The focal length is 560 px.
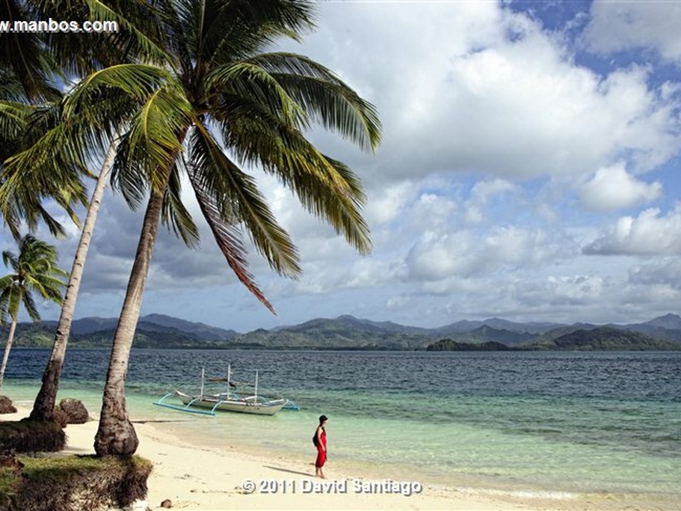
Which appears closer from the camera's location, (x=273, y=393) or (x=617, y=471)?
(x=617, y=471)

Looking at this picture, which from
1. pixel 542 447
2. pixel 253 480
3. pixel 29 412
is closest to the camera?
pixel 253 480

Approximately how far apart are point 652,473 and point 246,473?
10.9 metres

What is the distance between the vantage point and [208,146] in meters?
9.43

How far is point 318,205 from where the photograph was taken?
9262 mm

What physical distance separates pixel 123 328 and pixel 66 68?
567cm

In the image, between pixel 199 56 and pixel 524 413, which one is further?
pixel 524 413

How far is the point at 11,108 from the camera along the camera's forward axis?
1385 cm

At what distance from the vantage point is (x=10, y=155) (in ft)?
44.8

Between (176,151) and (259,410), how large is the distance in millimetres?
19760

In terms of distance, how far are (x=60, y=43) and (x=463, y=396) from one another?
110 ft

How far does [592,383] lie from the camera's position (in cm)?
5086

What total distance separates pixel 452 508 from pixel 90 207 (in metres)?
10.4

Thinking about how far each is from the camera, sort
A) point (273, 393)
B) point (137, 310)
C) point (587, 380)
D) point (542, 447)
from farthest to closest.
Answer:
point (587, 380) > point (273, 393) > point (542, 447) > point (137, 310)

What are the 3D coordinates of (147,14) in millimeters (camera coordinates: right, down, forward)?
(-3223, -4021, 9373)

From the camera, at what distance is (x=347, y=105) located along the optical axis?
971 centimetres

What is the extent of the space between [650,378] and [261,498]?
57732 mm

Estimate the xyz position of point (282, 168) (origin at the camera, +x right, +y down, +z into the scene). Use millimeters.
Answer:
(-930, -1399, 9075)

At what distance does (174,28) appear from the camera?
953 cm

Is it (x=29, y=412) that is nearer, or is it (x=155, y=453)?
(x=155, y=453)

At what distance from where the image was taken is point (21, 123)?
13.5m

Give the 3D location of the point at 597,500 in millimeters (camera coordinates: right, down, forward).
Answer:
(5643, 5383, 12449)

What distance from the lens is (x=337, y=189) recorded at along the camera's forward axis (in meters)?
8.72
